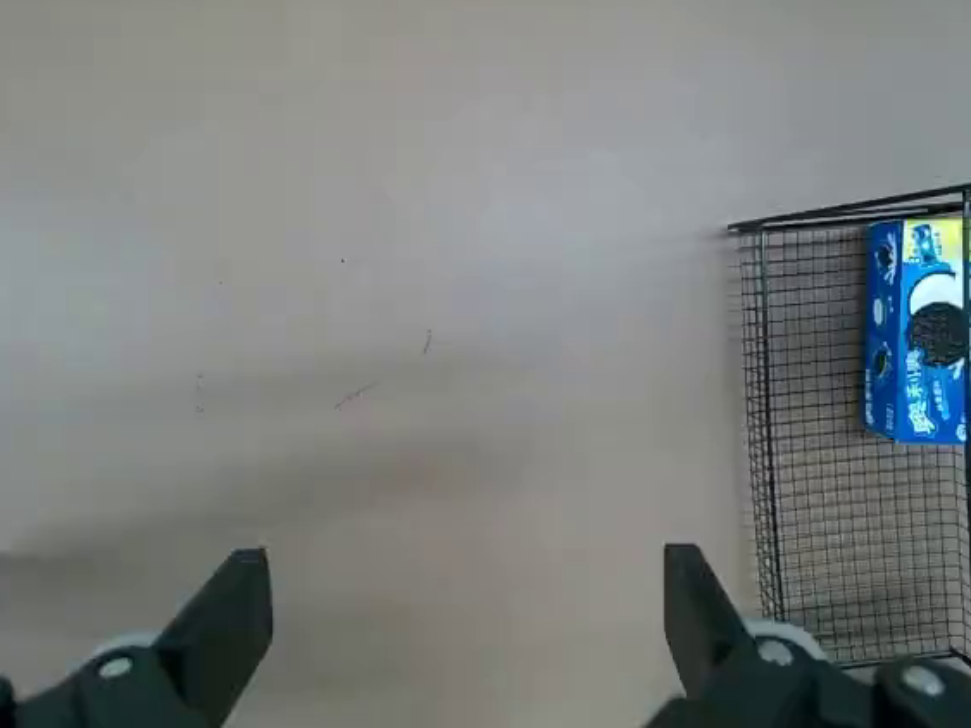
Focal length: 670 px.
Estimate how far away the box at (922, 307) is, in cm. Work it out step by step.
Real span ~ 17.1 cm
Endpoints: (918, 441), (925, 219)
Span in pixels = sqrt((925 - 918)**2 + (441 - 219)**2) = 222 px
Depth = focal length * real span / span in pixels = 670 * 17.1 / 222 = 51.6 cm
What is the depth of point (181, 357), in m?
0.558
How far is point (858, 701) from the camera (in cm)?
9.3
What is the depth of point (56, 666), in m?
0.570
